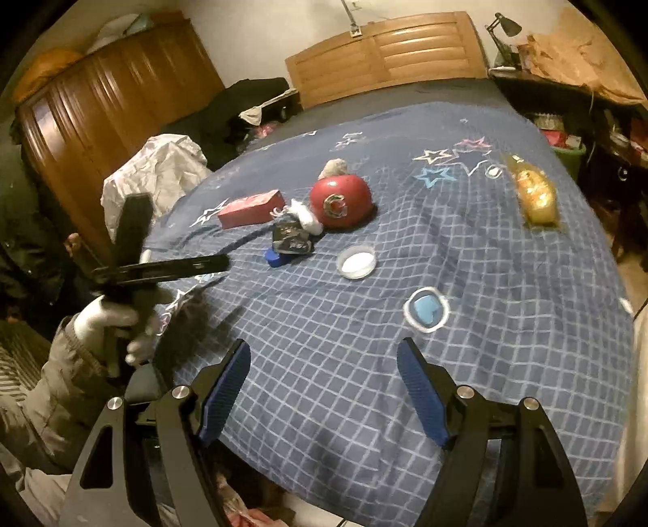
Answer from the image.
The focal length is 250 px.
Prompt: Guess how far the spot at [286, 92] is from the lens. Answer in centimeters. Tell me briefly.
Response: 155.7cm.

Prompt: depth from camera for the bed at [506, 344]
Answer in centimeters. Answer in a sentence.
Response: It's roughly 14.1cm from the lens.

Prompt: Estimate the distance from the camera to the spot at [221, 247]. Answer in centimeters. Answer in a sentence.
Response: It's roughly 43.8cm from the lens.

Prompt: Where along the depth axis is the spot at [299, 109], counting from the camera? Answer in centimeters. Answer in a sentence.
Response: I'd estimate 171.8cm.

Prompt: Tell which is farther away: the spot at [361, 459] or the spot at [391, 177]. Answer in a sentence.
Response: The spot at [391, 177] is the more distant one.

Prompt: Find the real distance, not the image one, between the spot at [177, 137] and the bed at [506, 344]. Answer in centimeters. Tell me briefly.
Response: 204.7cm or so.

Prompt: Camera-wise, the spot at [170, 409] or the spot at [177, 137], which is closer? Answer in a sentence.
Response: I'd say the spot at [170, 409].

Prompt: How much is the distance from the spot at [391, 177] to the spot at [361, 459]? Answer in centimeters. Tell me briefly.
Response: Around 38.9cm, point to point.

